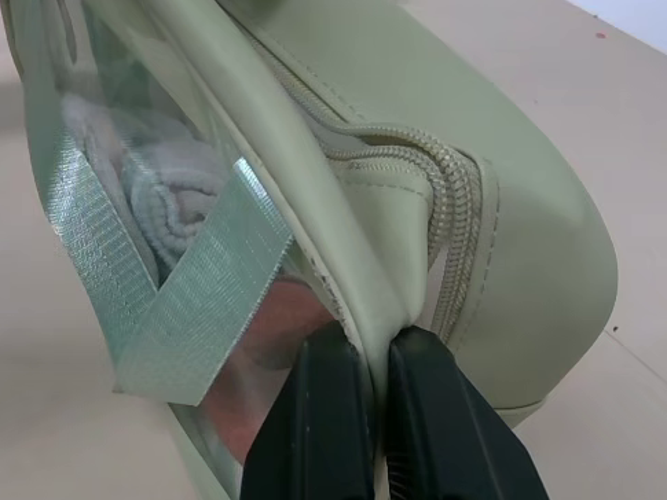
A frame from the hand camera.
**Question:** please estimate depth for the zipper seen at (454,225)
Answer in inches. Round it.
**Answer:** 4 in

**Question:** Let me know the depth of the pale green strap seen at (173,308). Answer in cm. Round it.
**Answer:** 12 cm

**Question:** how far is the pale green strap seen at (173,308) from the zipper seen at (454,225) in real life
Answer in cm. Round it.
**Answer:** 6 cm

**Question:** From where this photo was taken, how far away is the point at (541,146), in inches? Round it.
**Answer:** 5 in

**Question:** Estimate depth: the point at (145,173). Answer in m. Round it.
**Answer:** 0.17 m

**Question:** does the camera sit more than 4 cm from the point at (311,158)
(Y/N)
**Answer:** Y

